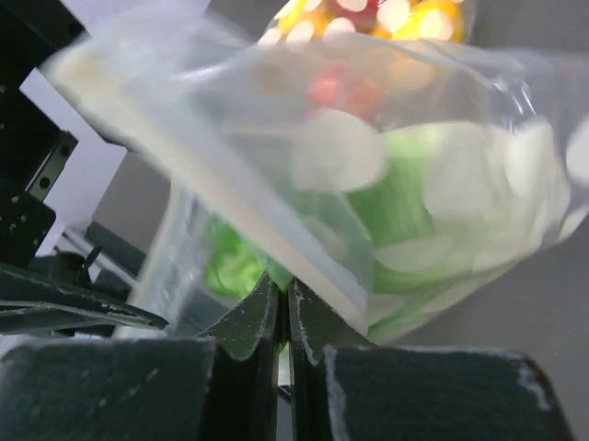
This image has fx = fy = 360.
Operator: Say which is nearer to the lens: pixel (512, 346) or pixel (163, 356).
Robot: Pixel (163, 356).
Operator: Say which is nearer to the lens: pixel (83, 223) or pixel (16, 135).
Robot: Pixel (16, 135).
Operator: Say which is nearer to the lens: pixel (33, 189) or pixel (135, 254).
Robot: Pixel (33, 189).
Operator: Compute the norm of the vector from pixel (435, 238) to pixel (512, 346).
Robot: Roughly 15.4 cm.
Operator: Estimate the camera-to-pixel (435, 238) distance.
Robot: Roughly 15.3 cm.
